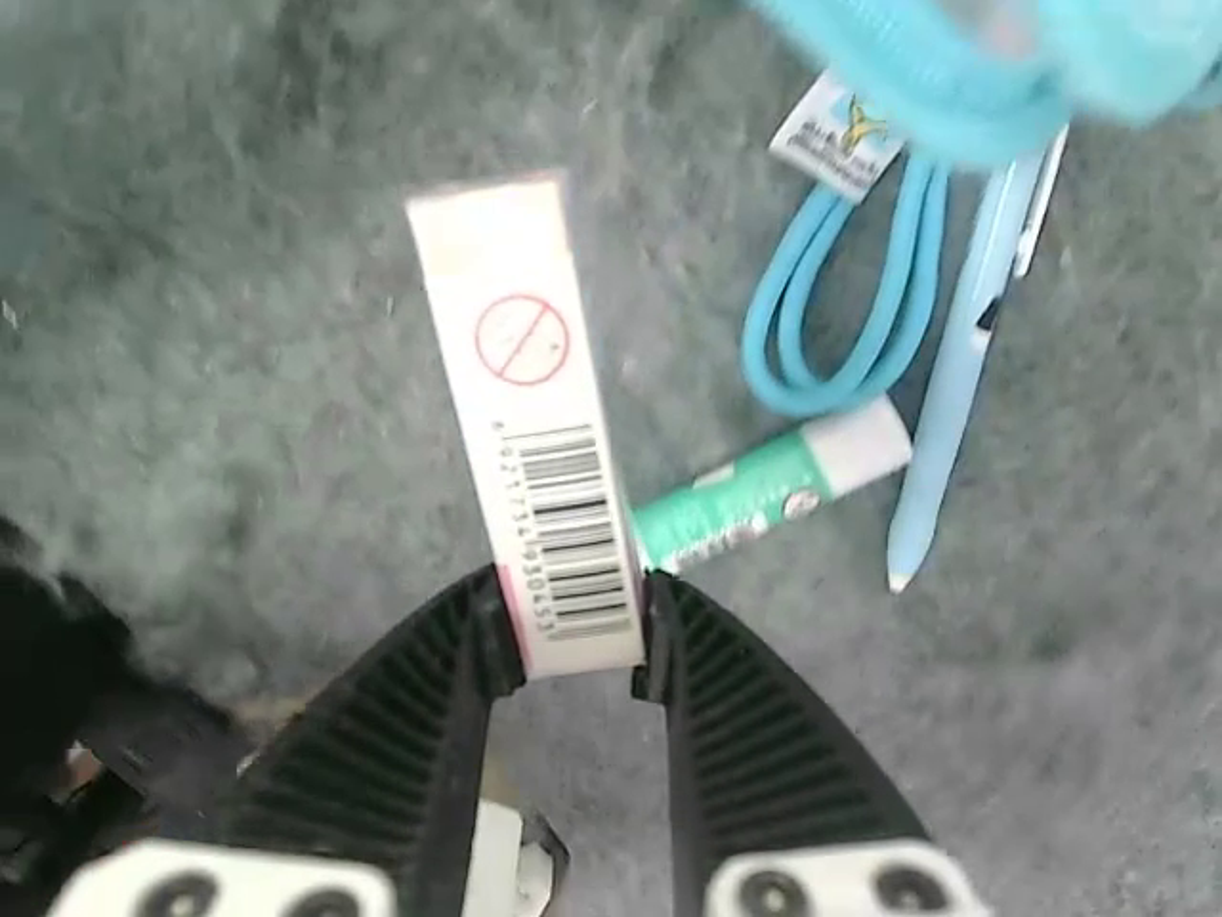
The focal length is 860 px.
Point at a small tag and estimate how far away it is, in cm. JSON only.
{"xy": [839, 134], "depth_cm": 19.4}
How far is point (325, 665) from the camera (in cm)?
24.5
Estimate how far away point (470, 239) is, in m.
0.094
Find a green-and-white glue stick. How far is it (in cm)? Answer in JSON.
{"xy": [766, 490], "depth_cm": 20.8}
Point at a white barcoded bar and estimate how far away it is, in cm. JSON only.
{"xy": [526, 402], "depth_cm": 10.2}
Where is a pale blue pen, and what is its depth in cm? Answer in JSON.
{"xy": [967, 362], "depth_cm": 20.7}
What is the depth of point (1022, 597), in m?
0.241
